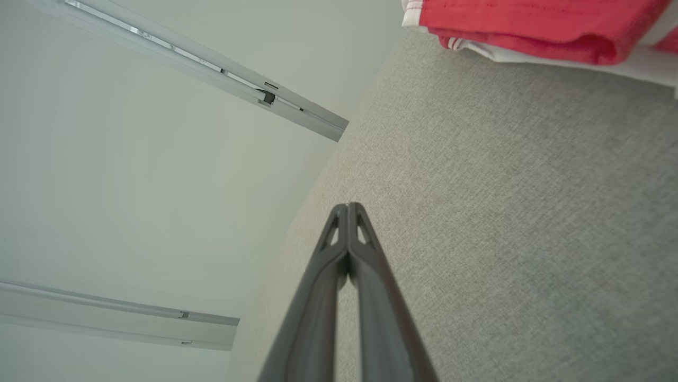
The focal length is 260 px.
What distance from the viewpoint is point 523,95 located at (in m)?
0.16

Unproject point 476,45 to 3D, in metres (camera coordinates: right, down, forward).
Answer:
(0.101, -0.103, 0.185)

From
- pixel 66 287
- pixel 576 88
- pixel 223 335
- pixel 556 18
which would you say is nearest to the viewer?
pixel 556 18

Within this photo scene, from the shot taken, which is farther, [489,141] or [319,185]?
[319,185]

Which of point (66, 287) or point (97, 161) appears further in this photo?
point (66, 287)

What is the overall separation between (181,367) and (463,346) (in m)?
1.24

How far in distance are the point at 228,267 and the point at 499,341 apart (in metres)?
1.04

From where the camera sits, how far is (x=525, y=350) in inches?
4.88

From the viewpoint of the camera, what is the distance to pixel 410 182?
22.7 centimetres

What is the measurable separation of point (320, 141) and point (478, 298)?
693 mm

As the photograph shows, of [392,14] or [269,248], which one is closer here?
[392,14]

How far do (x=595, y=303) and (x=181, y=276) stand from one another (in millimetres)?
1177

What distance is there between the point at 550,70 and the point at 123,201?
1024 mm

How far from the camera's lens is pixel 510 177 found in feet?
0.51

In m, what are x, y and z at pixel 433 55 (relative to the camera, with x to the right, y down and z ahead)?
(0.099, -0.138, 0.266)

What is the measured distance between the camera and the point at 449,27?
0.553ft

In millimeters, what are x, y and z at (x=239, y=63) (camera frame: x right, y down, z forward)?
(-245, -318, 656)

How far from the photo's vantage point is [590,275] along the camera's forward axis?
112mm

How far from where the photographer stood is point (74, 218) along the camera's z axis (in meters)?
0.79

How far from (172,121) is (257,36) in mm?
321

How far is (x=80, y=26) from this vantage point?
54.7 centimetres

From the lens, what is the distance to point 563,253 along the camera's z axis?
12.2cm

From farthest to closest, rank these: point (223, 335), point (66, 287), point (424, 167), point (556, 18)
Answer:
1. point (223, 335)
2. point (66, 287)
3. point (424, 167)
4. point (556, 18)
